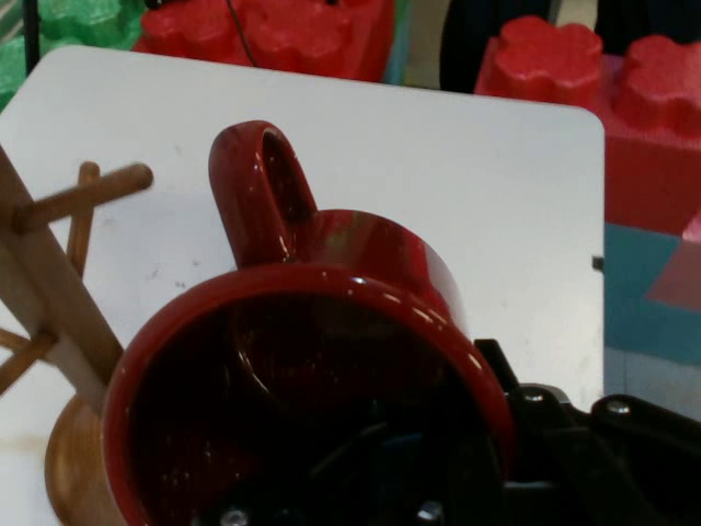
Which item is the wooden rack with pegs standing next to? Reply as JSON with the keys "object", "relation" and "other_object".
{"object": "wooden rack with pegs", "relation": "next to", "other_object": "red mug"}

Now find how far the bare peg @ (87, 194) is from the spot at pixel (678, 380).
Around 43.5 inches, point to point.

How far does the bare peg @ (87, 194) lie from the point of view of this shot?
About 8.8 inches.

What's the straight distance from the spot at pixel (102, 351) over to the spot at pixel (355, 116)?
Close to 16.7 inches.

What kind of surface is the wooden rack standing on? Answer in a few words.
A white tabletop

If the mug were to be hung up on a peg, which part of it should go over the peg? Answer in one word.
handle

